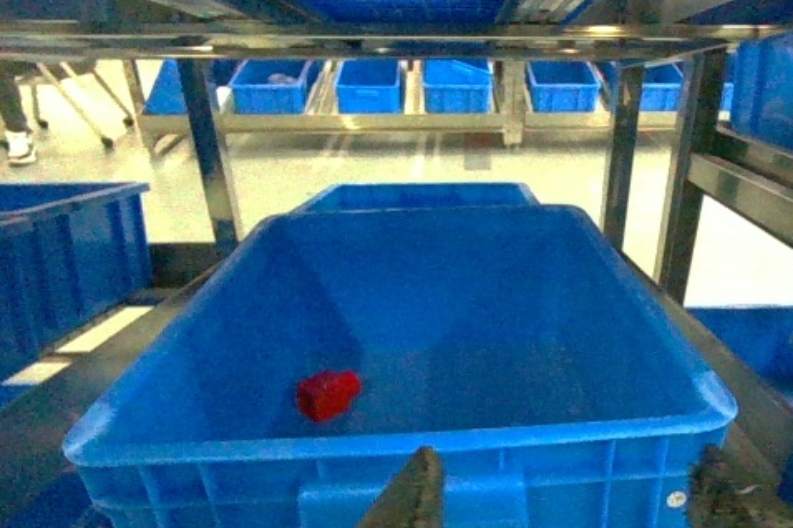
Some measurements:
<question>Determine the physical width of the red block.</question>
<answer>2.2 in</answer>
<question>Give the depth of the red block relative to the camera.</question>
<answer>24.4 in</answer>
